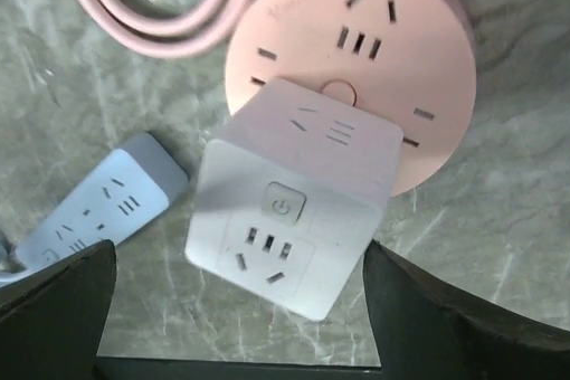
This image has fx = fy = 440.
### Which of the power strip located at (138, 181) or the round pink socket disc would a wiper moving downward from the image's top border reach sooner?
Options: the round pink socket disc | the power strip
the round pink socket disc

### A bar sliding in from the left side of the image would reach which one last, the power strip or the plug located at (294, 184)?
Options: the plug | the power strip
the plug

### If I want to set a napkin beside the round pink socket disc on the side away from the power strip, which side of the round pink socket disc is that in the image, left or right?
Options: right | left
right

